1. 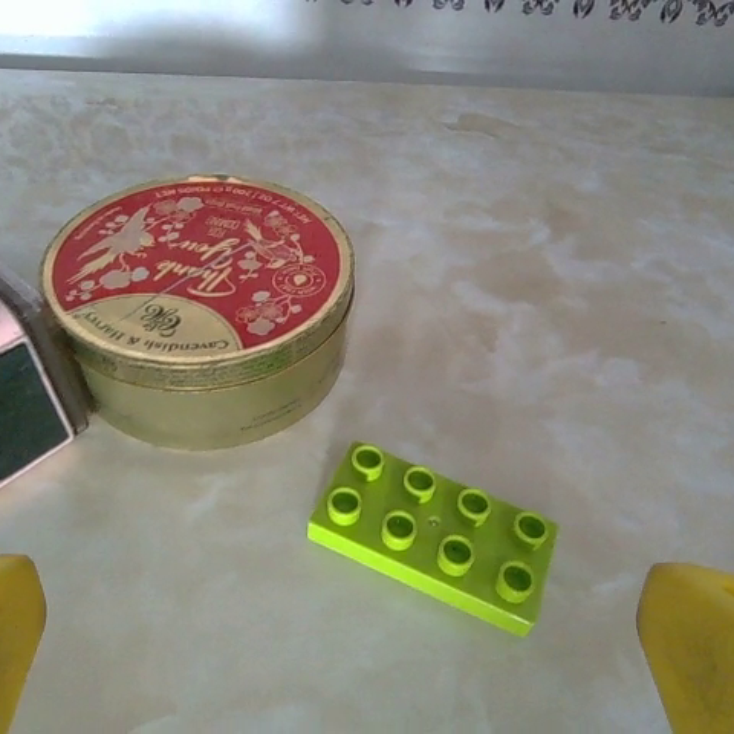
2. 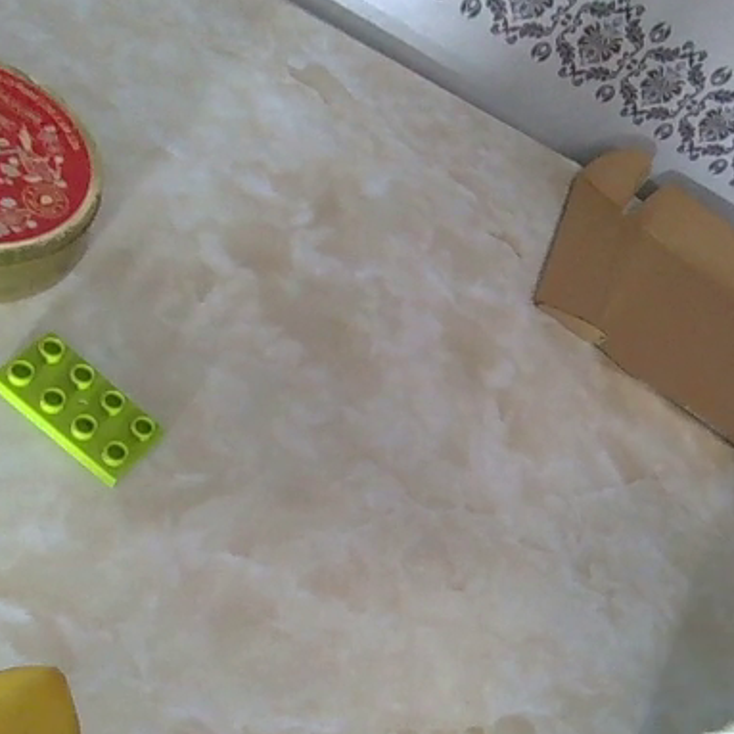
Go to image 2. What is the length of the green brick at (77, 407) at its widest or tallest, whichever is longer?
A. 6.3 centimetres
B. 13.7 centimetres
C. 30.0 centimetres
A. 6.3 centimetres
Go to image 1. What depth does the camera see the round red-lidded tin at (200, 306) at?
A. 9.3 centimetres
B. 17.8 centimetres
B. 17.8 centimetres
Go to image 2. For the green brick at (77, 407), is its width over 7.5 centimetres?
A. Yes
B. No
B. No
